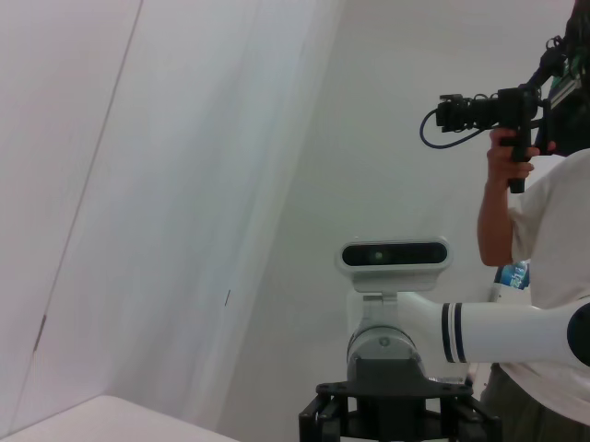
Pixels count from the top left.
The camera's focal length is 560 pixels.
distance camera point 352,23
1.676 meters
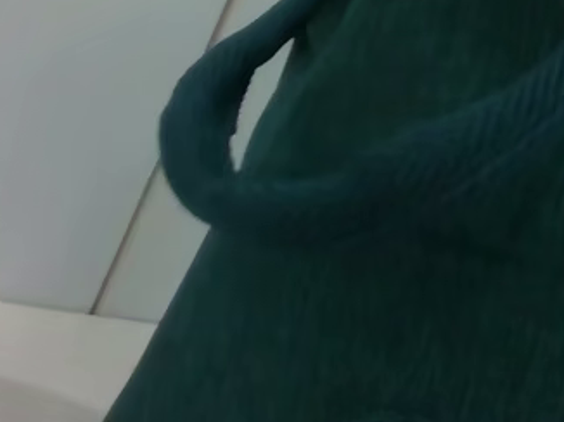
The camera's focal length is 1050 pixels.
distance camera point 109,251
0.471 meters
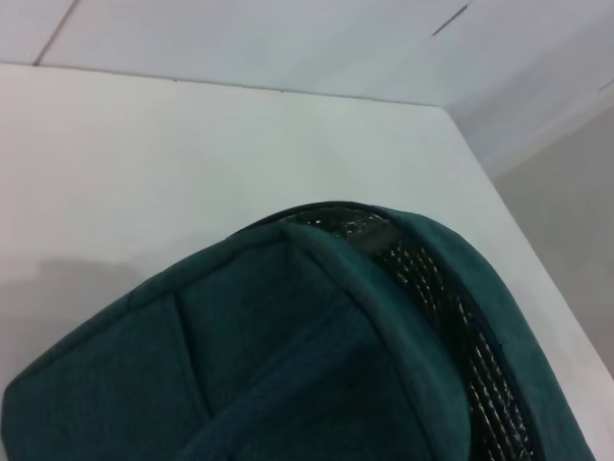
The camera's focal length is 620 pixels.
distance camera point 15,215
0.331 meters
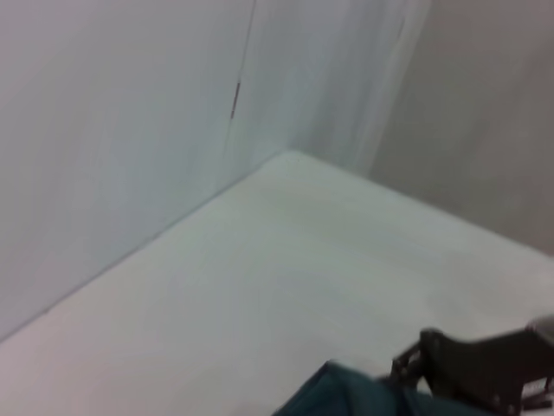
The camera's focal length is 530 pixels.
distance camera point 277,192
0.725 meters
